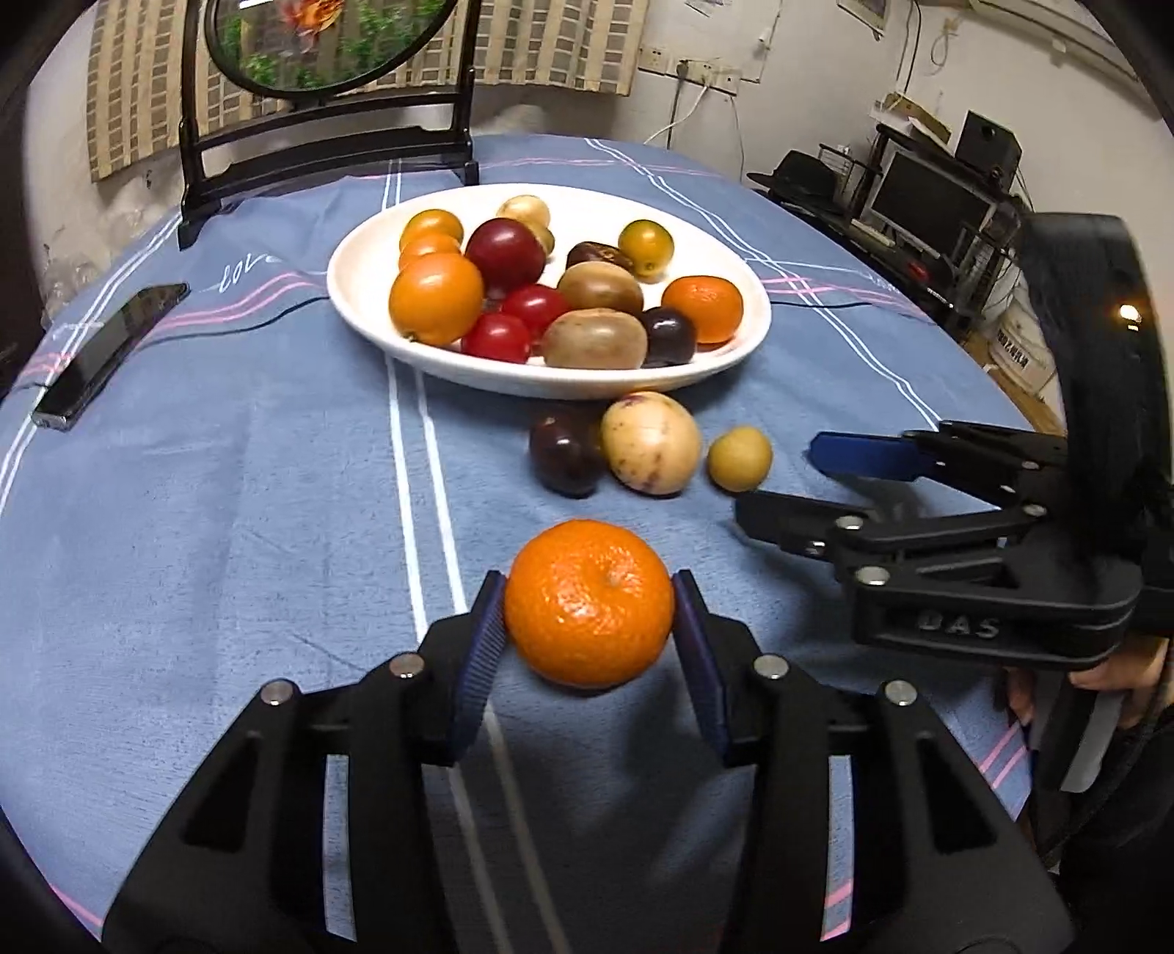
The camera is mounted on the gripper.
Pushing the white plate at (360,276) to the small orange at (588,591) moves it, in depth from the camera, closer
Since the white plate at (360,276) won't move, the small orange at (588,591) must go to the left in the image to meet it.
For the small orange at (588,591) versus the black stand at (430,147) in the camera frame, the vertical direction is down.
depth from camera, the small orange at (588,591) vs the black stand at (430,147): closer
Sliding the white plate at (360,276) over to the small orange at (588,591) would move it in the image in this vertical direction: down.
